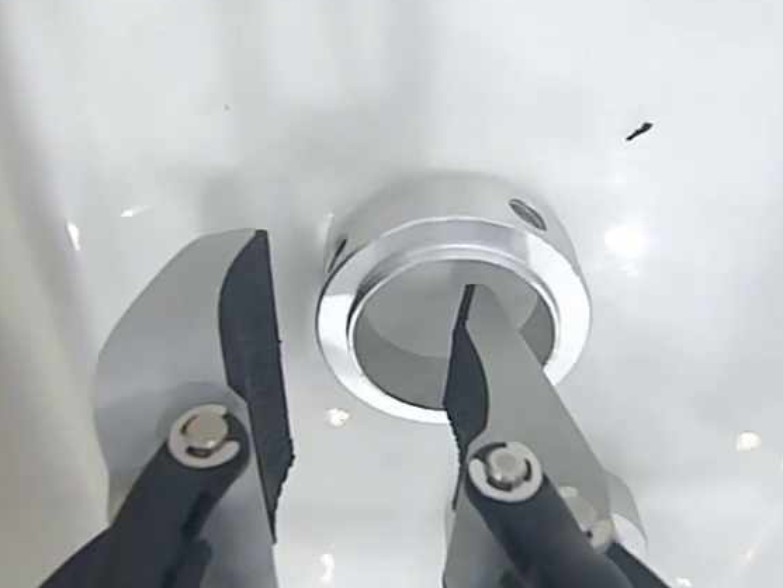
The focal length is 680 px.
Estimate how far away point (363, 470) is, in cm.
16.9
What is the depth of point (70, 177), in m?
0.122
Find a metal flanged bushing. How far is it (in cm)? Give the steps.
Pixel: (419, 241)
Edges: (317, 336), (573, 248)
Size in pixels = sqrt((573 - 317)^2 + (336 - 248)^2) = 271 px
Physical size: about 4.9 cm
Depth = focal length * physical size / size in pixels = 680 * 4.9 / 271 = 12.3 cm
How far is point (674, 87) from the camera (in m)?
0.110
